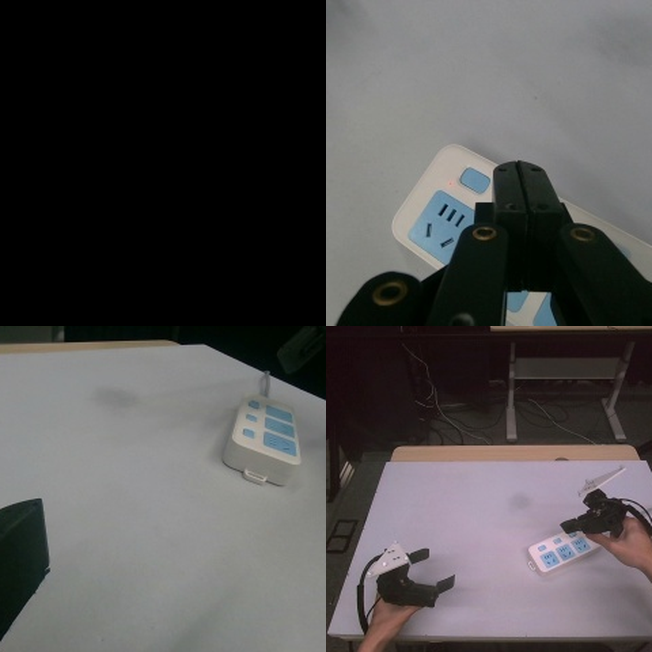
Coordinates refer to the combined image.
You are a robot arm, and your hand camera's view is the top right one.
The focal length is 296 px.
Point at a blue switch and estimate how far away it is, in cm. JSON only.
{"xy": [474, 179], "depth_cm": 18.1}
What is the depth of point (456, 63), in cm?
25.5
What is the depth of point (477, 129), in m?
0.227
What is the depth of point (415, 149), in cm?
23.1
